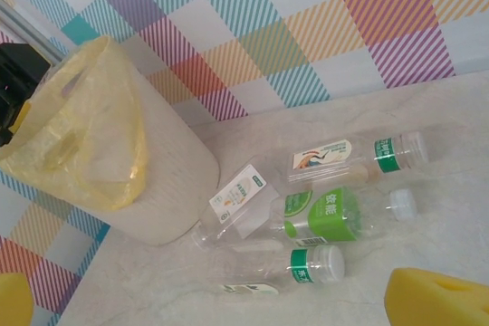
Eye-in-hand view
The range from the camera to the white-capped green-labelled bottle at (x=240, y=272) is 19.5in.
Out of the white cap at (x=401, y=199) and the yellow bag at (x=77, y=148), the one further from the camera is the yellow bag.
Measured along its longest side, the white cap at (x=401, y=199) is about 1.3in.
